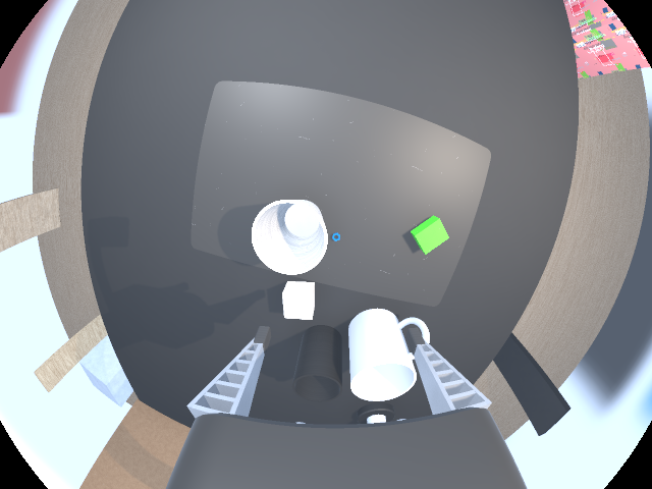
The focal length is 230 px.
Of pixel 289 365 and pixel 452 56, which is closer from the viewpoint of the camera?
pixel 452 56

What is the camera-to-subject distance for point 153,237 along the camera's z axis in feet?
1.070

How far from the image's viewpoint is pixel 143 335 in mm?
411

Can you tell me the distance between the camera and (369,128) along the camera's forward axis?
26.3 cm

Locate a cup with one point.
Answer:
[289,236]

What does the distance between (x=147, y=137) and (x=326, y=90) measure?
29.8 cm

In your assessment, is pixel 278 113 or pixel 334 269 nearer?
pixel 278 113

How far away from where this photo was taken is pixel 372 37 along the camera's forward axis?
219 millimetres

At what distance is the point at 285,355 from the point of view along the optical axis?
383mm

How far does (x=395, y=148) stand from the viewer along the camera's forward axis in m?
0.268

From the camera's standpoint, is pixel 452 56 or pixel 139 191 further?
pixel 139 191

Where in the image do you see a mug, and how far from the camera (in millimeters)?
(380, 347), 257 millimeters

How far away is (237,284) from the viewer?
1.120ft

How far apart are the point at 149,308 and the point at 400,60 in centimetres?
62.9

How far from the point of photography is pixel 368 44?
0.223m

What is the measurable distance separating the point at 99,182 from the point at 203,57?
328 millimetres

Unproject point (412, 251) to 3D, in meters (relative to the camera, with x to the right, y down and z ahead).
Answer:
(0.121, 0.009, 0.309)

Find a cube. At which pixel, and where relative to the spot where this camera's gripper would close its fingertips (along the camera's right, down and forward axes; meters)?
(299,300), offset (-0.044, 0.016, 0.159)

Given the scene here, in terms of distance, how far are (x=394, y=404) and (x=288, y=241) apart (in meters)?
0.447

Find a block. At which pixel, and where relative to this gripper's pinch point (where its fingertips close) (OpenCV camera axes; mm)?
(430, 234), offset (127, -70, 141)

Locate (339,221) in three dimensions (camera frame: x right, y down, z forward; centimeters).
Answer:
(1.8, -3.0, 30.2)
